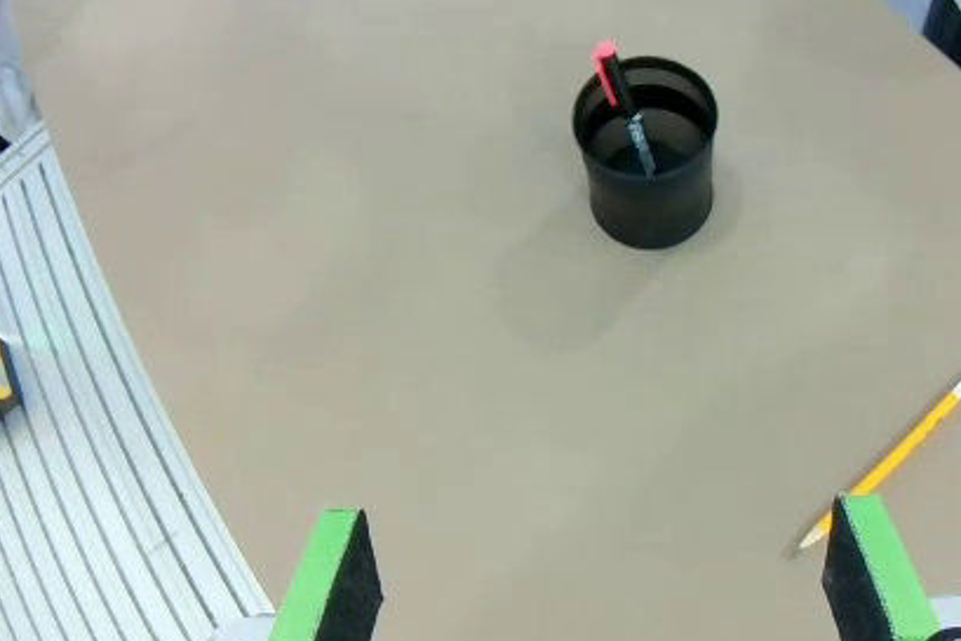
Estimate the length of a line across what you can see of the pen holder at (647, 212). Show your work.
True span ≈ 12.0 cm
Opposite edges: (646, 57), (646, 247)
Span in pixels = 247 − 57 = 190 px
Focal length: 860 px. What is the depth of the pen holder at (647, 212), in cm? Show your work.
Depth = focal length × true span / span in pixels = 860 × 12.0 / 190 = 54.3 cm
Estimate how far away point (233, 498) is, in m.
0.52
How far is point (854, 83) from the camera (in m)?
0.58
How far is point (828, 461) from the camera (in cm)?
48.9
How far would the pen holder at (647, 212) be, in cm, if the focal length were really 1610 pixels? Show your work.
Depth = focal length × true span / span in pixels = 1610 × 12.0 / 190 = 101.7 cm
